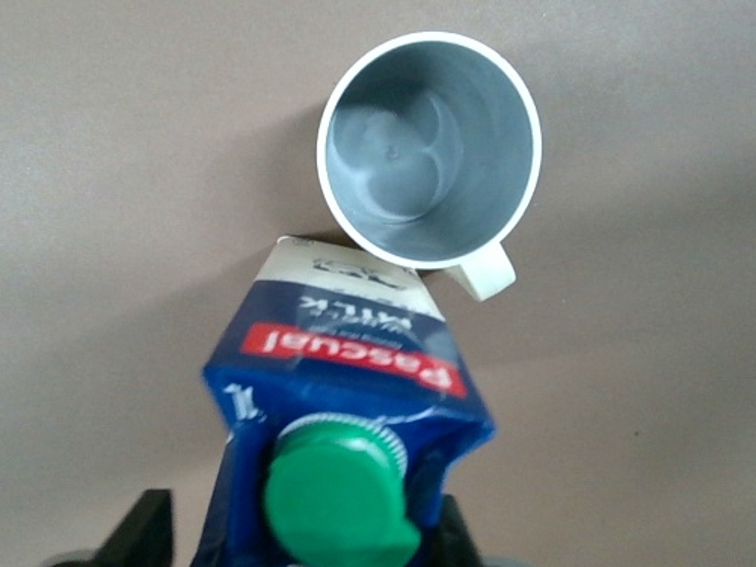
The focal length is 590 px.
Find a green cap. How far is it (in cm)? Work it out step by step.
Location: (335, 483)
Edge pixels: (272, 462), (416, 528)
Apparent size = √((416 − 272)² + (528 − 462)²) = 158 px
Real size ≈ 3.6 cm
Depth = focal length × real size ÷ apparent size = 590 × 3.6 ÷ 158 = 13.4 cm
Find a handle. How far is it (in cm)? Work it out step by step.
Location: (486, 272)
Edge pixels: (462, 286), (509, 259)
Apparent size = √((509 − 462)² + (286 − 259)²) = 54 px
Real size ≈ 2.2 cm
Depth = focal length × real size ÷ apparent size = 590 × 2.2 ÷ 54 = 24.0 cm
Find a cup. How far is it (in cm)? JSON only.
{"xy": [429, 136], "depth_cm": 29.6}
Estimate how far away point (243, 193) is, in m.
0.303
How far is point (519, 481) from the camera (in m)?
0.361
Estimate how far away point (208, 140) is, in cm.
29.5
